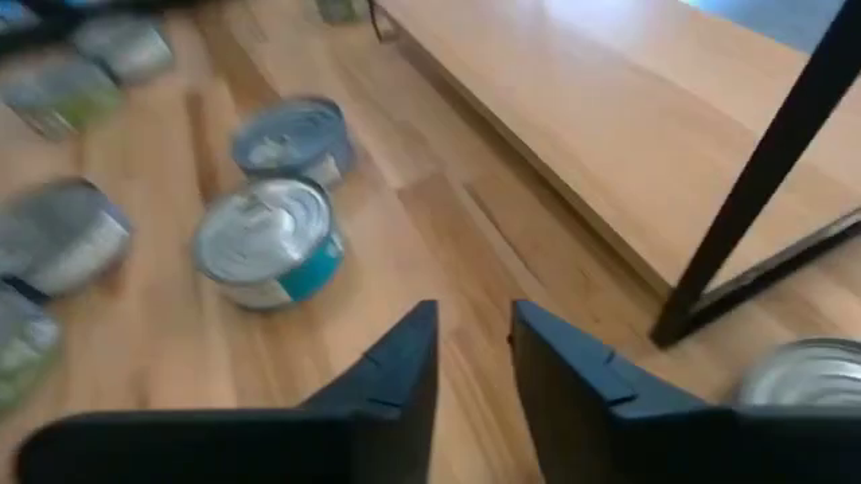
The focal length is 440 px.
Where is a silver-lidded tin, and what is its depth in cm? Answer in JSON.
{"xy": [267, 239], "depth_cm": 25.4}
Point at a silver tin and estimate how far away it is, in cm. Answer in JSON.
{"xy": [63, 226], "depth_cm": 28.4}
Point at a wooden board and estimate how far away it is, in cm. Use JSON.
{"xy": [635, 88], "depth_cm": 28.2}
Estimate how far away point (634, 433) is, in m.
0.052
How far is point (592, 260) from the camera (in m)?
0.257
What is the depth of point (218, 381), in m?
0.236
